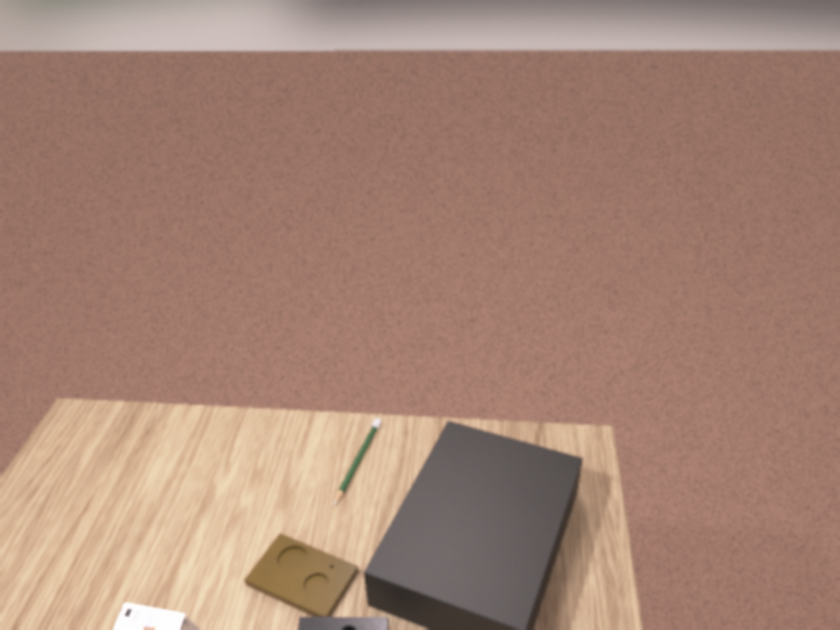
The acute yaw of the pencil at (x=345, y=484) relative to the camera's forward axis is 20 degrees.
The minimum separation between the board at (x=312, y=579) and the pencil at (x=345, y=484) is 6 centimeters.
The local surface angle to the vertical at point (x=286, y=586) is 89 degrees.
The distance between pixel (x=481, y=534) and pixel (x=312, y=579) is 19 centimeters.
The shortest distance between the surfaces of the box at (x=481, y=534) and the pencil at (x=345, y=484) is 9 centimeters.
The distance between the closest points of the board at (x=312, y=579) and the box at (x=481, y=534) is 3 centimeters.
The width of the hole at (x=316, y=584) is 3 centimeters.
